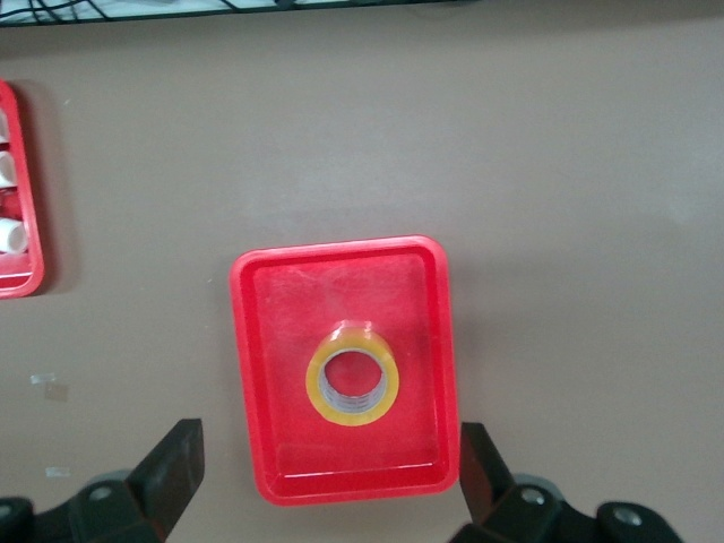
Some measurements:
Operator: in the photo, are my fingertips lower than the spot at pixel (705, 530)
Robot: No.
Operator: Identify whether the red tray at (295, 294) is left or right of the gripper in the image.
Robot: Left.
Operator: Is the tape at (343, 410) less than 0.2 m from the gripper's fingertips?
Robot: No.
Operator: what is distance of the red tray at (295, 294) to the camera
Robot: 0.560 m.
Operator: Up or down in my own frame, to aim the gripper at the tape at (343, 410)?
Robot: Down.
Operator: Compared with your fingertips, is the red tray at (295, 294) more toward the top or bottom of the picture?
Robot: Top.
